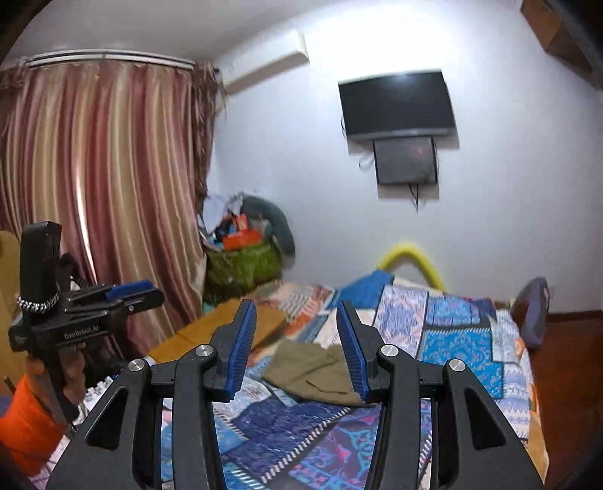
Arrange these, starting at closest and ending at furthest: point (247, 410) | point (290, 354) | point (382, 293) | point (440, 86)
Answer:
point (247, 410) < point (290, 354) < point (382, 293) < point (440, 86)

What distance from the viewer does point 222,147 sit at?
2.082 metres

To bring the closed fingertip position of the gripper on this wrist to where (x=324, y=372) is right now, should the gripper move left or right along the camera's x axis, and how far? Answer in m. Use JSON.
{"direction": "right", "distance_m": 0.072}

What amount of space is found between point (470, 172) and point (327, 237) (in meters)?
1.155

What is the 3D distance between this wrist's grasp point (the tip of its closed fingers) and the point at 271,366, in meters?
0.509

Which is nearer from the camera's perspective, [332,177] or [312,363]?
[312,363]

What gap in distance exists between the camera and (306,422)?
0.347 m

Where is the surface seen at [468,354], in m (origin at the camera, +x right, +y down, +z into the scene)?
(0.460, 0.274, 0.437)

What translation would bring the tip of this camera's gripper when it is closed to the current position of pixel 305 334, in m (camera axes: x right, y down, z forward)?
(0.037, 0.248, 0.630)

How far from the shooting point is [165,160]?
1.565m

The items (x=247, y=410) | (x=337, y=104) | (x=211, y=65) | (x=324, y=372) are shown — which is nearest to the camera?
(x=247, y=410)

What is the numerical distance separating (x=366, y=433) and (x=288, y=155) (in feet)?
5.957

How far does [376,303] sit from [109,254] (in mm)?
1579

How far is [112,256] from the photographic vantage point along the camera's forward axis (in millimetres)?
1204

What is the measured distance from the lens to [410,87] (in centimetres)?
107.8

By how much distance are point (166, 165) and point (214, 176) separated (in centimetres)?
62.6

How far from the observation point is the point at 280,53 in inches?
53.47

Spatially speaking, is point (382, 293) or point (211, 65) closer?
point (382, 293)

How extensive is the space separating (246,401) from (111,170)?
1.633 meters

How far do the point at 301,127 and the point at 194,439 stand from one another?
187.7cm

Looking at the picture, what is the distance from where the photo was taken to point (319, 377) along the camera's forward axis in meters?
0.487

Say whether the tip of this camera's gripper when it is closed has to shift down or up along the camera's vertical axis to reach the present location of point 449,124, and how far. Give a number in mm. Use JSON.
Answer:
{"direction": "up", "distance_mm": 808}

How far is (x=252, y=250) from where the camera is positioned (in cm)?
168.6

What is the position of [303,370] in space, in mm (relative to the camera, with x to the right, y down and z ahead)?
(23, 298, 524)

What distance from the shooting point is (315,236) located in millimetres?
1813

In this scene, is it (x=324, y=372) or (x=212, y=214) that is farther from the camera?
(x=212, y=214)

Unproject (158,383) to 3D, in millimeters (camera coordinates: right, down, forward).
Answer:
(-50, 49, 65)
